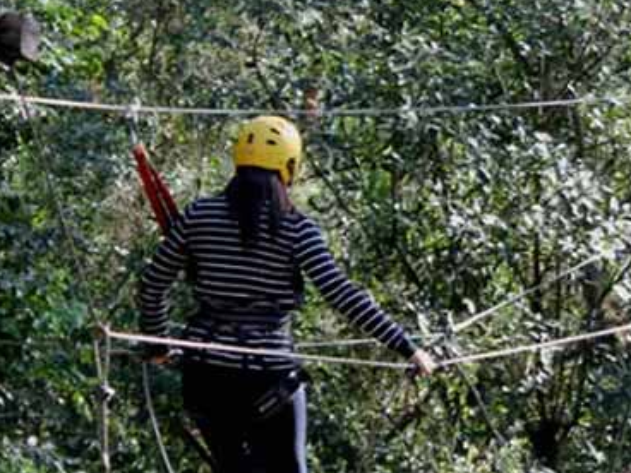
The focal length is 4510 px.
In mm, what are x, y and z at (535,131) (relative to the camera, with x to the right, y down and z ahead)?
(950, -455, 19410)

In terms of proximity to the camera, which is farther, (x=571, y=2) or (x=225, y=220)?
(x=571, y=2)

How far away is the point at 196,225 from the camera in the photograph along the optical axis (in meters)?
11.4

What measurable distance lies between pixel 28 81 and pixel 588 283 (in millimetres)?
2946

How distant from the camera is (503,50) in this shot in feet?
64.0

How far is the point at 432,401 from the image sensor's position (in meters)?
20.5

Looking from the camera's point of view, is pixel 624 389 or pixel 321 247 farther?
pixel 624 389

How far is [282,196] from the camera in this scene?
1135cm

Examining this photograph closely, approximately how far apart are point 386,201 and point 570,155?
838 millimetres

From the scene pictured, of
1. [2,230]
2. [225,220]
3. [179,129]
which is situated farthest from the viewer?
[179,129]

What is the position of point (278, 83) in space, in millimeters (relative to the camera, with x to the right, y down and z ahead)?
(-154, -641, 18837)

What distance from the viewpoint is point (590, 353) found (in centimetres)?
2006

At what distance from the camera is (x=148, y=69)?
66.5 ft

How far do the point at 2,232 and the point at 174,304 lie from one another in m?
2.01

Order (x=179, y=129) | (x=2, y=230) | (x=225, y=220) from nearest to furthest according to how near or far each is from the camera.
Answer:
(x=225, y=220), (x=2, y=230), (x=179, y=129)

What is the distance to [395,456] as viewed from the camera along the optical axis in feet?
64.0

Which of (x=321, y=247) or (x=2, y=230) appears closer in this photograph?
(x=321, y=247)

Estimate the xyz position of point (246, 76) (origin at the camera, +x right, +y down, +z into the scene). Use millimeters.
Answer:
(-294, -678, 19059)

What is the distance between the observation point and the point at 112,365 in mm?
20220

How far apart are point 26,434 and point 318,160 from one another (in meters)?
1.72

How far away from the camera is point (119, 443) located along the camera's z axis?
821 inches

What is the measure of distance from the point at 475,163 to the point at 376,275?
37.1 inches

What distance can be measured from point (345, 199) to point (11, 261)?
88.1 inches
